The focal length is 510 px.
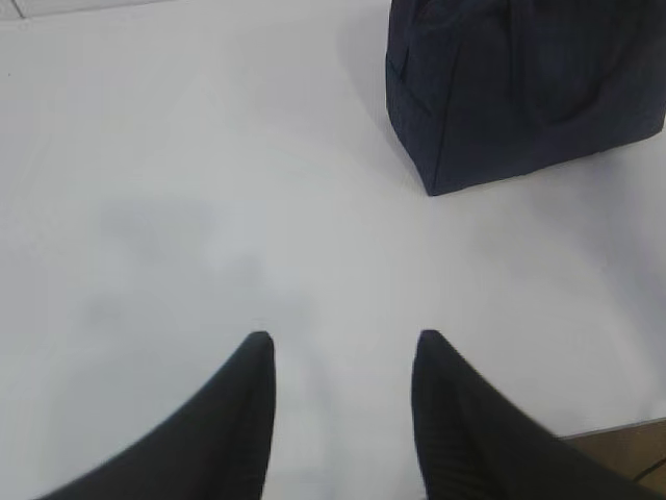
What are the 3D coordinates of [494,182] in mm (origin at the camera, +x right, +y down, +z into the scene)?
(142, -44, 451)

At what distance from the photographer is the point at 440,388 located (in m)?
0.091

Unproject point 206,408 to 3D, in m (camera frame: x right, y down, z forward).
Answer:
(-0.021, 0.029, 0.084)

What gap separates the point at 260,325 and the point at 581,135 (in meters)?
0.309

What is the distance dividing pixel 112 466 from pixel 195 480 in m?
0.013

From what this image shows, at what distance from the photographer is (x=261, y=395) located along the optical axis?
0.336 ft

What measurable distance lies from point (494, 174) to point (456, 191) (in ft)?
0.117

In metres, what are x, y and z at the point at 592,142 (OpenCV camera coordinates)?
(0.225, -0.079, 0.448)

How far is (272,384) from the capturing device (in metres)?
0.115

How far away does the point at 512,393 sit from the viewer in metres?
0.344

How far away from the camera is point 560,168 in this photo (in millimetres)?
460

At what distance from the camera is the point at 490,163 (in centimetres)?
43.1

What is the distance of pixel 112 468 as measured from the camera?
69 millimetres

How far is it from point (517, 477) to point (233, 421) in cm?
4.2

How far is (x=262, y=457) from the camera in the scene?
0.106 m

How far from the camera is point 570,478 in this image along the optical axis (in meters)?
0.065
